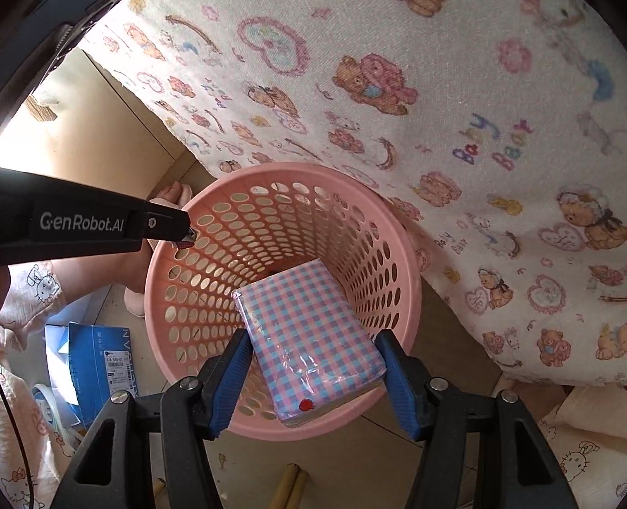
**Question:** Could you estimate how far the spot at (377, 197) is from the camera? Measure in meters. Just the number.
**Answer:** 0.207

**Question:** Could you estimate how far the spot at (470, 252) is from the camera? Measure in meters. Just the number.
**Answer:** 0.171

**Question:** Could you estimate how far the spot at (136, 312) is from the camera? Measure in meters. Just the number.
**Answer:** 0.399

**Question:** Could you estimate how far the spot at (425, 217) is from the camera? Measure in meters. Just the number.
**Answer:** 0.179

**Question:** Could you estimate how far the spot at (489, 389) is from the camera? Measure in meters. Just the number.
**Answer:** 0.323

